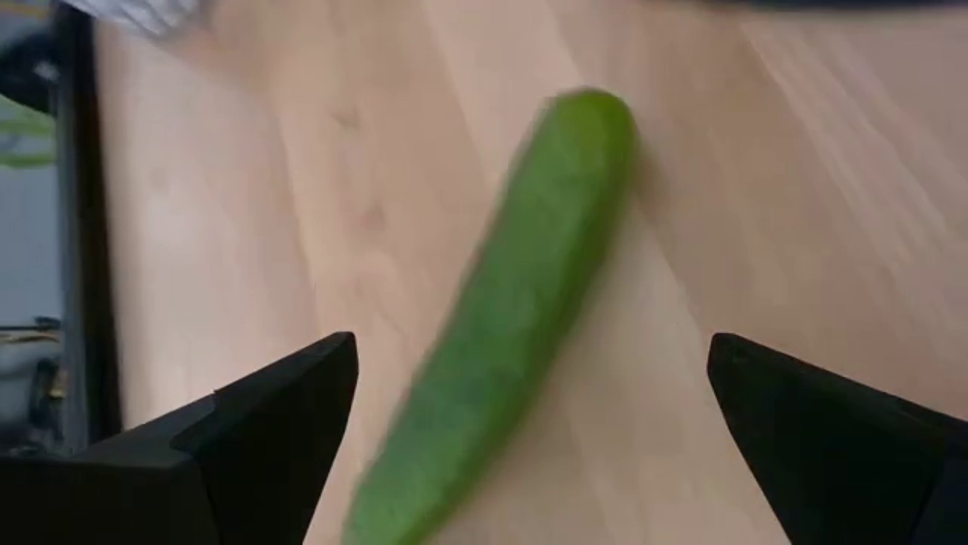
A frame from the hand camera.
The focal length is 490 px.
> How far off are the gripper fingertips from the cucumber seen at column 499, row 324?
About 0.026 m.
